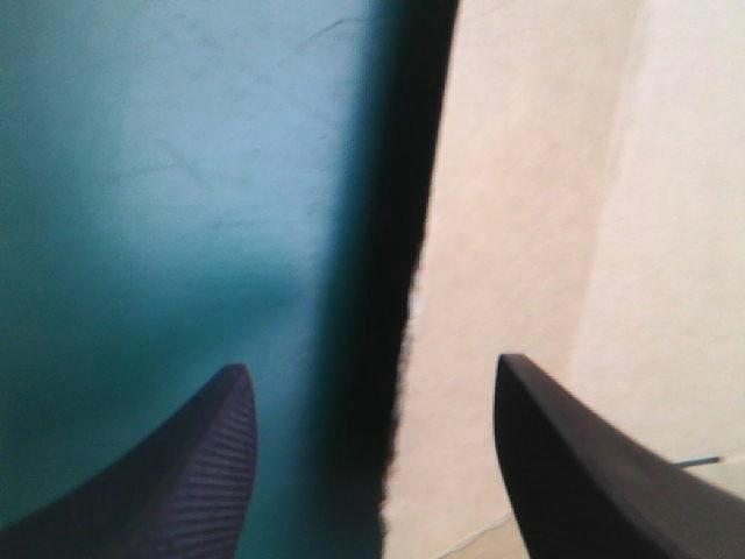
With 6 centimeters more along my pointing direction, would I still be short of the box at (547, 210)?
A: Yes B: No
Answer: A
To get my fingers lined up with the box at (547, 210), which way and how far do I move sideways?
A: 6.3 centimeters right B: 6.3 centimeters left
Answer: A
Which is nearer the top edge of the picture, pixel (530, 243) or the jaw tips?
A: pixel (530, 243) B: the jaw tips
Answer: A
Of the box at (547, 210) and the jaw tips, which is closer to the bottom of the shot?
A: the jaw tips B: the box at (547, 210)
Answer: A
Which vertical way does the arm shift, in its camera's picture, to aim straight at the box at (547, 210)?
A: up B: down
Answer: A
